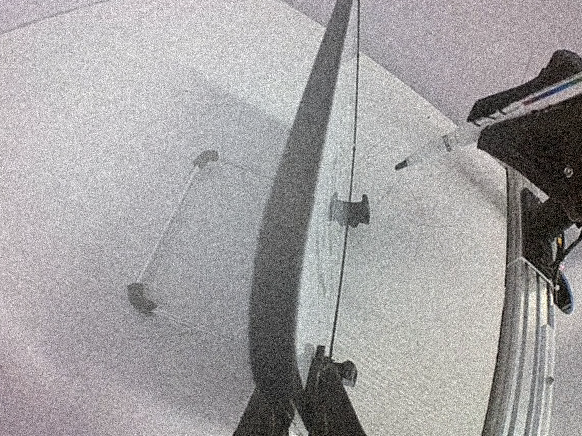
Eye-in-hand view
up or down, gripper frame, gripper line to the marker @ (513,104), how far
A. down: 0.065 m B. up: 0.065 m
B
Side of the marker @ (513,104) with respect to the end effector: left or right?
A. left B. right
B
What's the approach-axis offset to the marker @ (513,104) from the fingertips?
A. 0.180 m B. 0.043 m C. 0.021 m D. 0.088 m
D
